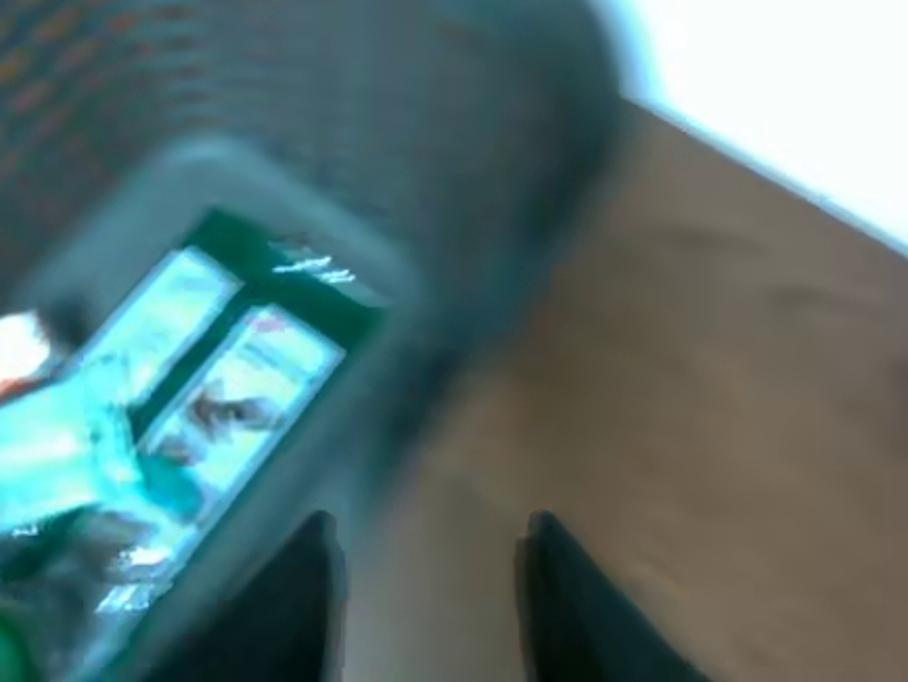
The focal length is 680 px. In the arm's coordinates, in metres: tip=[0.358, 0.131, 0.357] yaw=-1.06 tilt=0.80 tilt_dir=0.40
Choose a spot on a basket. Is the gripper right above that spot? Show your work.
Basket: pixel (15, 78)
Where the gripper would land: (355, 543)
Offset right in the picture ≈ -0.187 m
Offset up in the picture ≈ 0.222 m
Picture right, in the arm's axes = (cos(yaw), sin(yaw)) = (cos(-1.06), sin(-1.06)) = (0.489, -0.872)
Picture up, in the arm's axes = (-sin(yaw), cos(yaw)) = (0.872, 0.489)
Move = offset right × picture right + offset up × picture up = -0.187 × (0.489, -0.872) + 0.222 × (0.872, 0.489) = (0.102, 0.272) m
New position = tip + move = (0.358, 0.131) + (0.102, 0.272) = (0.460, 0.403) m
Length of the move = √(0.102² + 0.272²) = 0.290 m
Lined up (within 0.02 m)? 0.290 ≥ 0.02, so no
